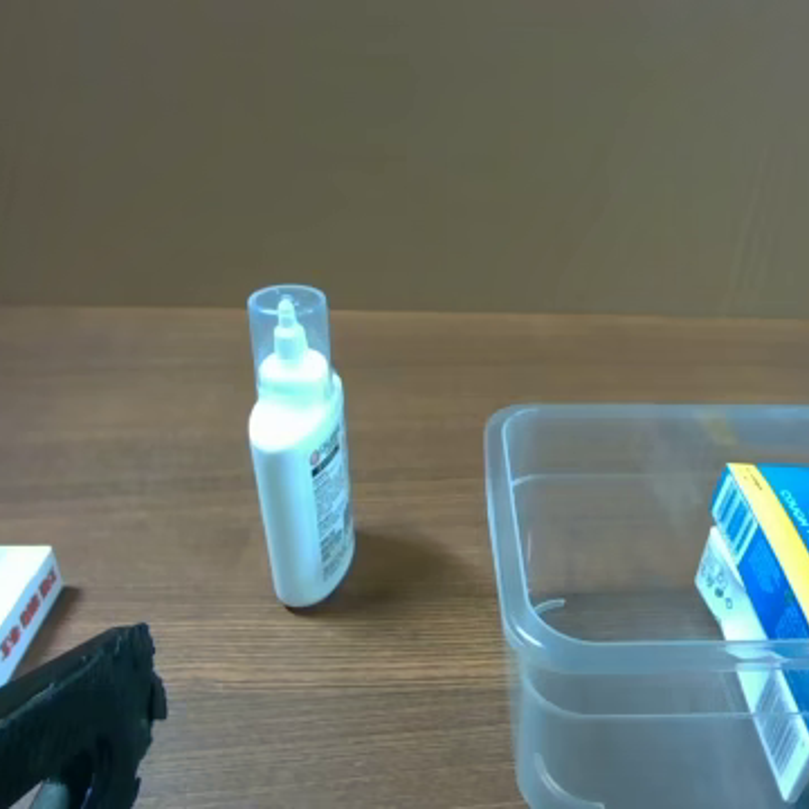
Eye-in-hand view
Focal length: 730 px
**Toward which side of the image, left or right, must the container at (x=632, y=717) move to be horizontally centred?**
Left

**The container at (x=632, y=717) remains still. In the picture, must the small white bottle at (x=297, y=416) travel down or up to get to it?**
Down

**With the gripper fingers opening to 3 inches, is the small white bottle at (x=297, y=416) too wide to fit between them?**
No

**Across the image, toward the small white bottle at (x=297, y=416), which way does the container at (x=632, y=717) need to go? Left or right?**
Left

